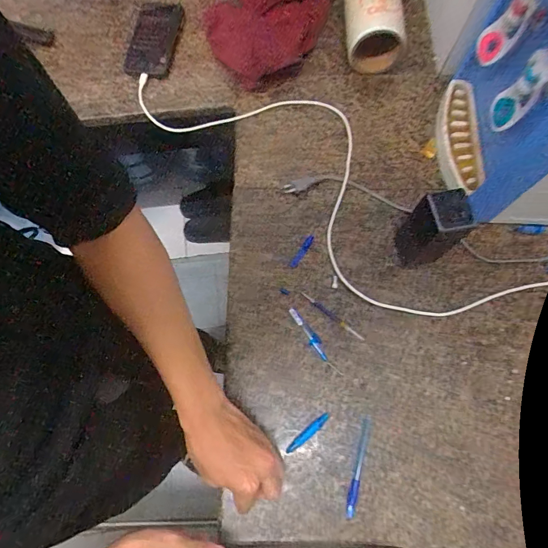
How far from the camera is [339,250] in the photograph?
22.03 inches

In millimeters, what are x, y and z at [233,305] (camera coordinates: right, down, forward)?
(-58, 45, 543)

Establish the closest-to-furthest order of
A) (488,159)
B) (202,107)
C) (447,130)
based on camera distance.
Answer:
(488,159) → (447,130) → (202,107)

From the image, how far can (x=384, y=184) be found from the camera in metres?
0.593

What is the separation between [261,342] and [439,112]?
0.460m

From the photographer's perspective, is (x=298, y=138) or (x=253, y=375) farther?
(x=298, y=138)

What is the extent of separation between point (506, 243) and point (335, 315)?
27.6 cm

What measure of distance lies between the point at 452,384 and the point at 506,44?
1.421ft

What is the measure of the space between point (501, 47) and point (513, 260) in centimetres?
28.1

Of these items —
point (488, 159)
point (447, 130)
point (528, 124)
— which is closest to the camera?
point (528, 124)

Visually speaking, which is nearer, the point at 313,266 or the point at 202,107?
the point at 313,266

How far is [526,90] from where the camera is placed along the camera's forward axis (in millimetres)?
421

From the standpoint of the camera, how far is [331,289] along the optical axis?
0.541m

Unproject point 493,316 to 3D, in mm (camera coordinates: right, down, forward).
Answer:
(303, 59, 524)

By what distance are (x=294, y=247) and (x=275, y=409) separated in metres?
0.228

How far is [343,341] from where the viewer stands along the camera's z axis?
0.520 m

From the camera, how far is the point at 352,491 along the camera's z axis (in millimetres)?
466

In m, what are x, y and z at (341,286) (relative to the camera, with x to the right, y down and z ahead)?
(0.097, 0.018, 0.542)

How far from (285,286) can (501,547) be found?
0.401 metres

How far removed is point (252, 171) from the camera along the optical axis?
0.601m

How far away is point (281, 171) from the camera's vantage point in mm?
602

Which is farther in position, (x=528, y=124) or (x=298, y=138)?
(x=298, y=138)

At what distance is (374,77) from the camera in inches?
25.36
